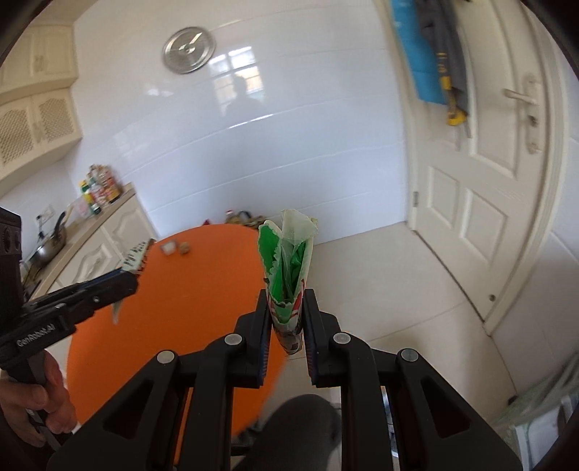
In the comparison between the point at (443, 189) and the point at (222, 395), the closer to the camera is the point at (222, 395).
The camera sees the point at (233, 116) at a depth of one thousand fourteen millimetres.
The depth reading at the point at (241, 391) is two hundred five millimetres.
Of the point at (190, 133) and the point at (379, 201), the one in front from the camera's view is the point at (190, 133).
